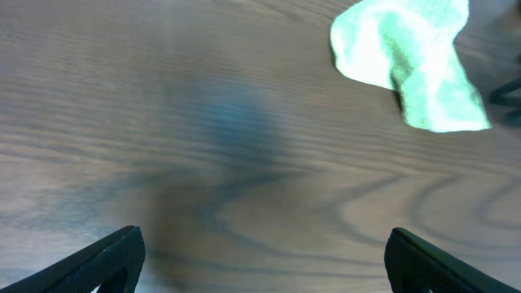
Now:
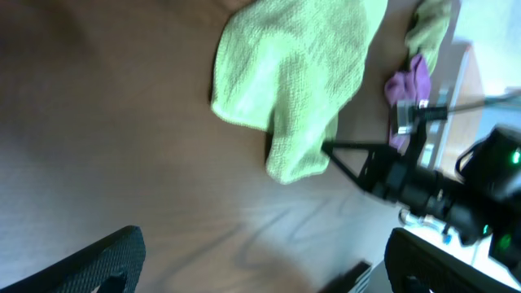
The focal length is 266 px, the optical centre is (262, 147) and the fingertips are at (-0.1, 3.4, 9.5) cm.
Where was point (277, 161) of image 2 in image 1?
[413, 103]
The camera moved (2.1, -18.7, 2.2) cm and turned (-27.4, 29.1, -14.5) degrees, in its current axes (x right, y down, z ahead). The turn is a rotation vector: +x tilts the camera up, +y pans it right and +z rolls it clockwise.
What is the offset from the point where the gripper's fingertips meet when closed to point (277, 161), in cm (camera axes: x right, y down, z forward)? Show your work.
In image 1: (413, 103)
Lens distortion: small
Corrected for the turn = (413, 103) rotated by (27.4, -29.1, 14.5) degrees = (297, -6)
Parallax in y = -6 − 161 = -167 px
Pixels from centre = -6 − 147 = -153 px
Depth = (focal length × move down − pixels from centre × move ahead) / parallax = (266 × (-18.7) − (-153) × 2.2) / (-167) = (-4974.2 − (-336.6)) / (-167) = -4637.6 / (-167) = 27.8 cm
Right of the camera = (x − centre x) × depth / focal length = (277 − 262) × 27.8 / 266 = 1.6 cm
Down from the camera = (y − centre y) × depth / focal length = (161 − 147) × 27.8 / 266 = 1.5 cm
Offset = (right, down, depth) − fingertips = (1.6, 1.5, 27.8) − (-0.1, 3.4, 9.5) = (1.7, -1.9, 18.3) cm
Between the fingers? no
